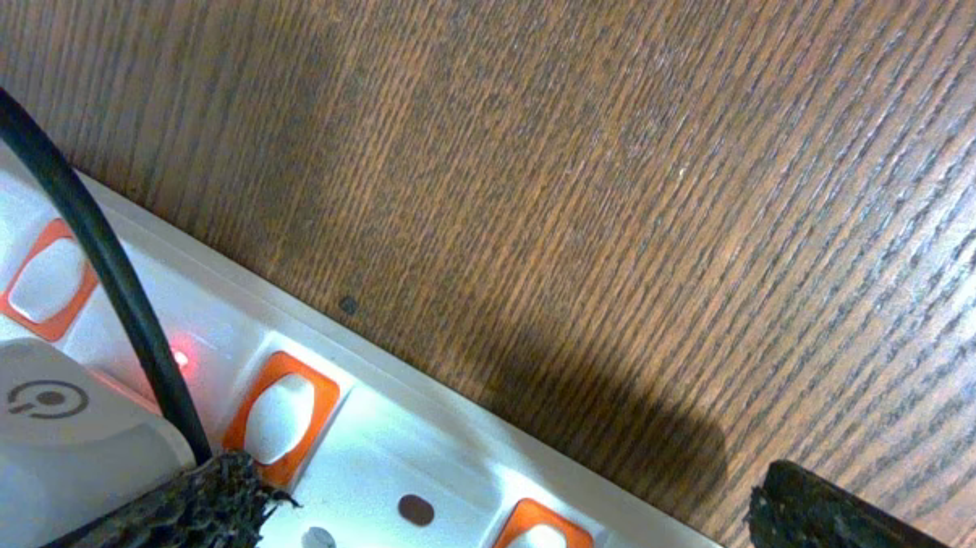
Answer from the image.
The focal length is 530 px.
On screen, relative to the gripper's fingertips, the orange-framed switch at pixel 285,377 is higher.
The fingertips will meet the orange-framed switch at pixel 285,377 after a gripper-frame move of 1.7 inches left, 0.6 inches up and 0.4 inches forward.
